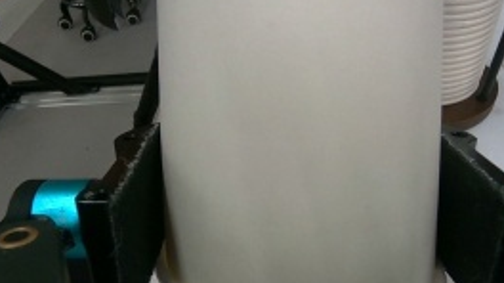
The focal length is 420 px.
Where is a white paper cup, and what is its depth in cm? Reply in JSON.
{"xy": [298, 138], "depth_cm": 6.5}
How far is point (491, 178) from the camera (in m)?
0.070
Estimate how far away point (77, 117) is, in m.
1.536
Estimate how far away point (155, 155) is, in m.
0.085
